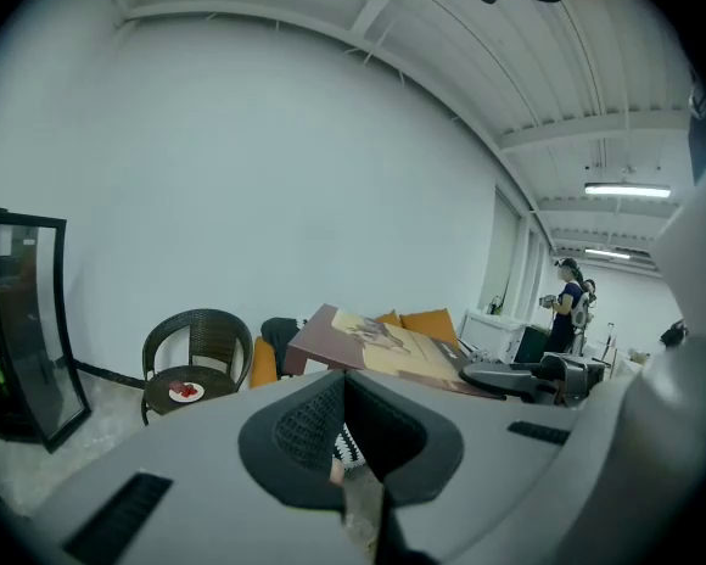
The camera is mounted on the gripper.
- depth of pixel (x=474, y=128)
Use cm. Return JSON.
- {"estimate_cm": 148.6}
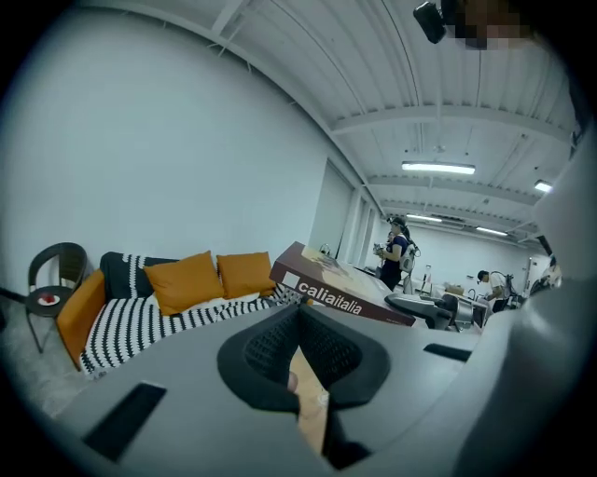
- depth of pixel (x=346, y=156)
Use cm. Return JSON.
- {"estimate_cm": 259.0}
